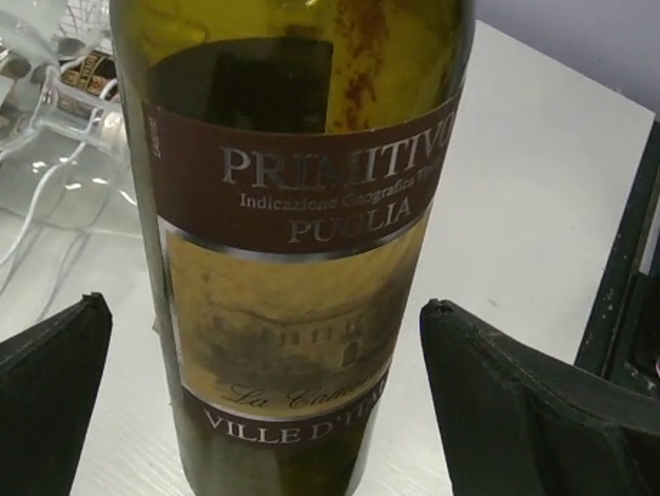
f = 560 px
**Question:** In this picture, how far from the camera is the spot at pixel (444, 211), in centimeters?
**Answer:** 58.2 cm

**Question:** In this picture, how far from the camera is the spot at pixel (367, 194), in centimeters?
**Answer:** 11.1 cm

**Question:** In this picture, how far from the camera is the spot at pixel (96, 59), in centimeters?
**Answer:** 43.6 cm

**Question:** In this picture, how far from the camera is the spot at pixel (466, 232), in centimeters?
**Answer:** 57.5 cm

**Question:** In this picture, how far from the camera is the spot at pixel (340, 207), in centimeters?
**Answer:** 11.1 cm

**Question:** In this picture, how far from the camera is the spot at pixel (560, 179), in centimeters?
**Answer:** 64.3 cm

